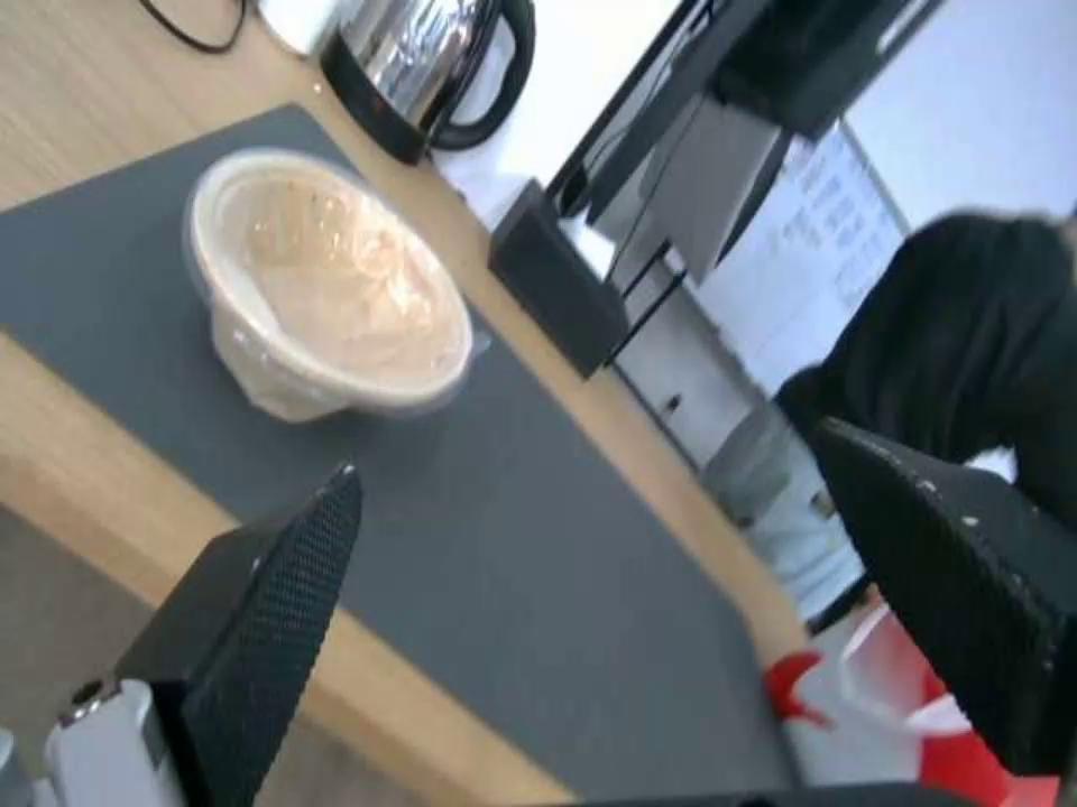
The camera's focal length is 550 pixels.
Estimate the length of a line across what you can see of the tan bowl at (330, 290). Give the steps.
Actual span ≈ 15.5 cm
Edge pixels: (295, 152), (361, 409)
Span in the image = √((361 − 295)² + (409 − 152)²) = 265 px
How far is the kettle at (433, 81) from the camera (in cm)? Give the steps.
Actual span ≈ 24.6 cm
Edge pixels: (329, 81), (525, 81)
Span in the image = 525 − 329 = 196 px
Depth = focal length × actual span ÷ span in the image = 550 × 24.6 ÷ 196 = 69.0 cm
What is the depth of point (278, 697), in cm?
8.5
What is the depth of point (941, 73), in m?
2.499
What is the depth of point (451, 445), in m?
0.432
